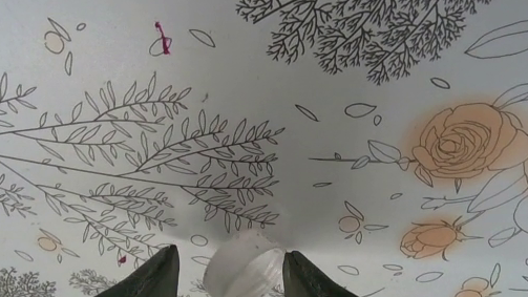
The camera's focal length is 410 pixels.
Estimate depth: the small round white plastic cap @ (243, 271). Answer: roughly 14.6 centimetres
How far must the arm move sideways so the gripper is aligned with the small round white plastic cap @ (243, 271)? Answer: 0.5 centimetres to the right
